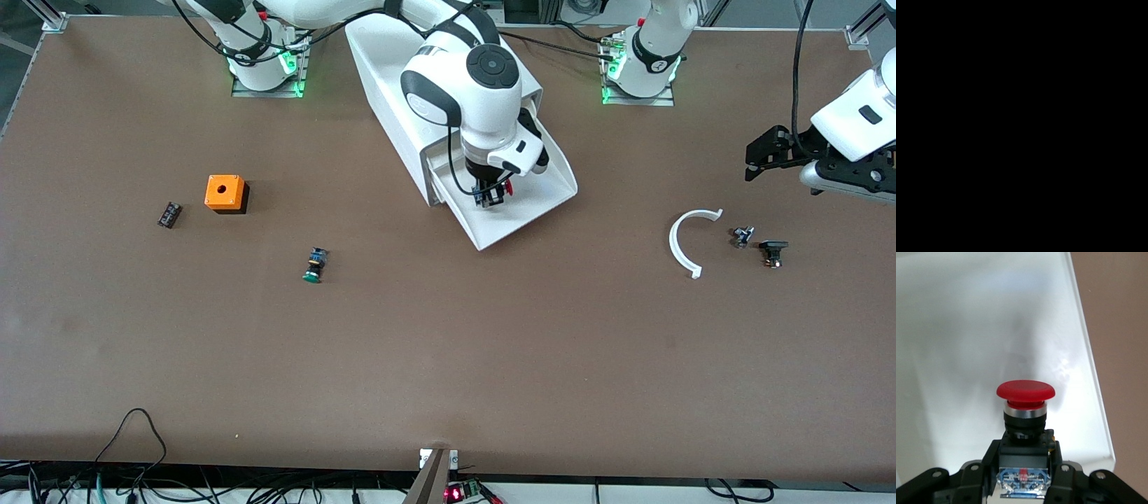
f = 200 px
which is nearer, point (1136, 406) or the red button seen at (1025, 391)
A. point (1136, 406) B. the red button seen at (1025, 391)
B. the red button seen at (1025, 391)
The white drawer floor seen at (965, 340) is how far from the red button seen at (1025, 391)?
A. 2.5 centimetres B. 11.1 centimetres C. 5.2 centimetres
B. 11.1 centimetres
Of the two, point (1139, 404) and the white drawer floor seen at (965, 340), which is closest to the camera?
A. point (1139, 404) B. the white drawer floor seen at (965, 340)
B. the white drawer floor seen at (965, 340)
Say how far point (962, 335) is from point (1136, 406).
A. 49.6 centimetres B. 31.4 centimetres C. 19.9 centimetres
B. 31.4 centimetres
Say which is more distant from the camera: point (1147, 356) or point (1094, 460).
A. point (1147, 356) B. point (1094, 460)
A. point (1147, 356)
